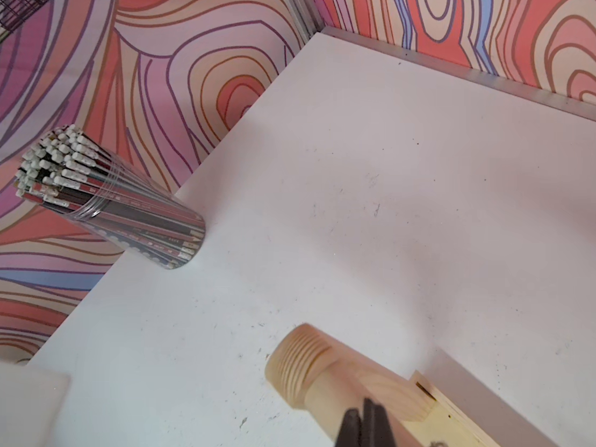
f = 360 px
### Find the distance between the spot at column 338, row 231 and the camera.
43.7 centimetres

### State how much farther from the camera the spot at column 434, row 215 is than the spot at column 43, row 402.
31.4 centimetres

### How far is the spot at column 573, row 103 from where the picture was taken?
37.6 centimetres

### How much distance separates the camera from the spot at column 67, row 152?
40.5 centimetres

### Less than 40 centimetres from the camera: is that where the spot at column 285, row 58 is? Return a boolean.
False

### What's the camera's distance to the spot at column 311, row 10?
64.8 centimetres

